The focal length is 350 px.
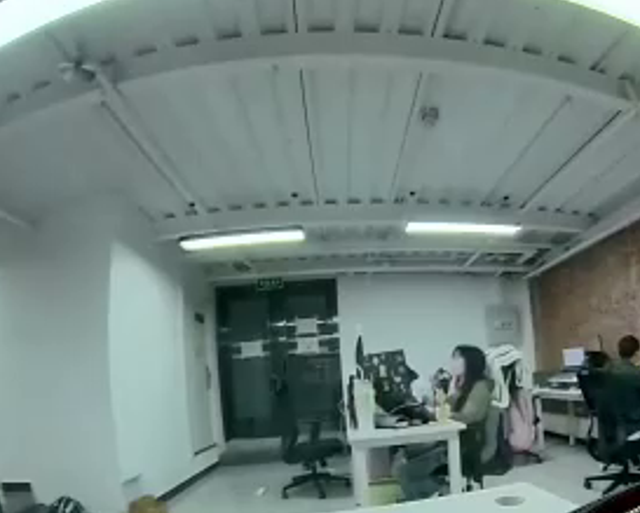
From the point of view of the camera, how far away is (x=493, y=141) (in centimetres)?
251.0

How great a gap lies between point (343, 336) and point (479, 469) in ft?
8.718

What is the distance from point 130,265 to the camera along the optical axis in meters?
2.976

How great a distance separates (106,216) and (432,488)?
10.116ft

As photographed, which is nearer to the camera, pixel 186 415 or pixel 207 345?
pixel 186 415

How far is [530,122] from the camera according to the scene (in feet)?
7.389

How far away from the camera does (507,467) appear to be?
61.89 inches

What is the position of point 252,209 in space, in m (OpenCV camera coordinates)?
(-0.626, -0.441, 3.508)

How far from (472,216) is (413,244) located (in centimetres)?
79.0

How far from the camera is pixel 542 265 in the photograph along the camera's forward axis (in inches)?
154.00

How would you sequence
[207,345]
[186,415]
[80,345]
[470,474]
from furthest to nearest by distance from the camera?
[207,345]
[186,415]
[80,345]
[470,474]

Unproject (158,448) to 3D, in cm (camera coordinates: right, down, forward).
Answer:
(-147.3, 151.9, 270.4)

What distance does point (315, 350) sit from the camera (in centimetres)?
415.9

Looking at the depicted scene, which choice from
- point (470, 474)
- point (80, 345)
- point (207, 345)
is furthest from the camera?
point (207, 345)

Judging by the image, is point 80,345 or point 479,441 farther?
point 80,345

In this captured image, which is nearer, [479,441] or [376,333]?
[479,441]

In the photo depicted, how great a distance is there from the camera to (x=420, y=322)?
13.571 feet

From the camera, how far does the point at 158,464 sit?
2.618 meters

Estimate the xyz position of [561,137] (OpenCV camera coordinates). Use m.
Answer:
(1.654, -0.994, 2.312)

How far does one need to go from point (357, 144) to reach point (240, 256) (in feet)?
6.655

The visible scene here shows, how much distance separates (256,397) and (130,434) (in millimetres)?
1808

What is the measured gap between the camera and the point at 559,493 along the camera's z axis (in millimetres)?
1684

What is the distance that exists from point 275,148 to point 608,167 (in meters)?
2.625
